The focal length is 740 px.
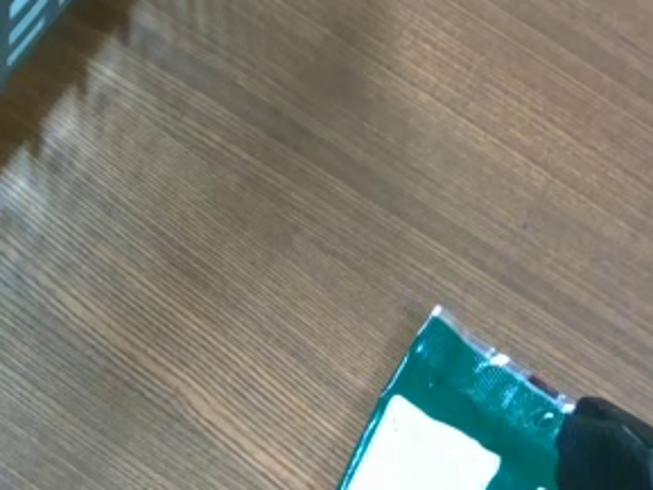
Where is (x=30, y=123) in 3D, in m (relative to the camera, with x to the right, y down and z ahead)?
(-0.140, -0.058, 0.327)

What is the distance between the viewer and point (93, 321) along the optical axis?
1.035 feet

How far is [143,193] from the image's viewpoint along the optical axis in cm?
33.7

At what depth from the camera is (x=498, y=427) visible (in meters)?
0.362

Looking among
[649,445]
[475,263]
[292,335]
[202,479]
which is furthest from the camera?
[475,263]

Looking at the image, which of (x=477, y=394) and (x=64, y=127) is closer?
(x=64, y=127)

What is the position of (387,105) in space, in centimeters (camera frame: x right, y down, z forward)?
(3.0, -7.3, 38.9)

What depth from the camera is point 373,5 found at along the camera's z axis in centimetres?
40.2

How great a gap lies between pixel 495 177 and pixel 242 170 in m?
0.132

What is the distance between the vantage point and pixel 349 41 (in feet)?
1.284

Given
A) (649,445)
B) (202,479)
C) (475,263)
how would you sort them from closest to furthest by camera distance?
1. (649,445)
2. (202,479)
3. (475,263)

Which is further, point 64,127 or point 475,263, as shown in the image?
point 475,263

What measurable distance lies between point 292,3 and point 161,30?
74 mm

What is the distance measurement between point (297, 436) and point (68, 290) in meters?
0.120

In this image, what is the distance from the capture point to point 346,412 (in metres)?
0.342

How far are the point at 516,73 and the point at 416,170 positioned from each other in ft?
0.283

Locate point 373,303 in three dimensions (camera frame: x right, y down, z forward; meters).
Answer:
(0.020, 0.027, 0.359)

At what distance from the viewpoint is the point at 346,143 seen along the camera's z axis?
376 millimetres

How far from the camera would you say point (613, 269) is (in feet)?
1.324

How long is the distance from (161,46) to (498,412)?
238 mm

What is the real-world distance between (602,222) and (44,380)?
289 mm

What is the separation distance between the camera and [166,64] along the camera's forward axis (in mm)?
356

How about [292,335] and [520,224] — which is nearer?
[292,335]
